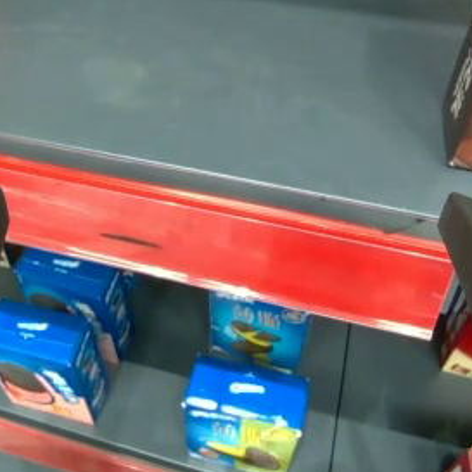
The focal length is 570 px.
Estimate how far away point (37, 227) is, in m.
0.260
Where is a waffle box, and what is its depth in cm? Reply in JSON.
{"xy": [246, 401], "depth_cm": 44.2}
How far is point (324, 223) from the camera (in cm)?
21.7
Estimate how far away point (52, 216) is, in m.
0.254
